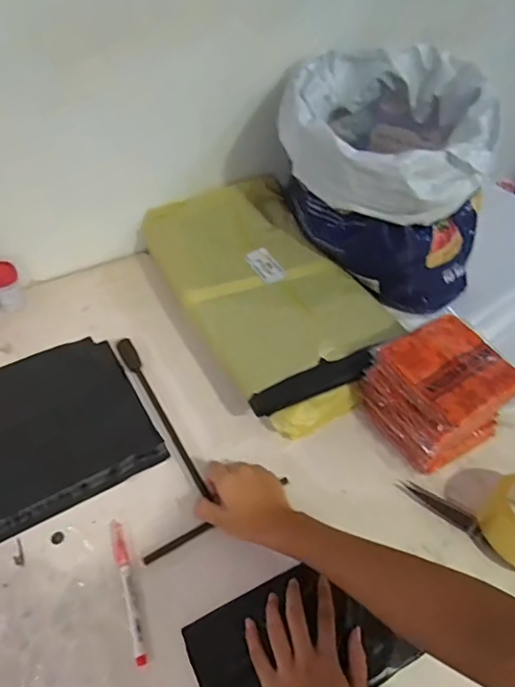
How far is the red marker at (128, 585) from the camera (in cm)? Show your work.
Edges: (115, 520), (144, 666)
Actual size parallel to the image plane ≈ 15.5 cm
Size in pixels = √((144 − 115)² + (666 − 520)²) = 149 px
Focal length ≈ 500 px
Depth = focal length × actual size ÷ size in pixels = 500 × 15.5 ÷ 149 = 52.0 cm
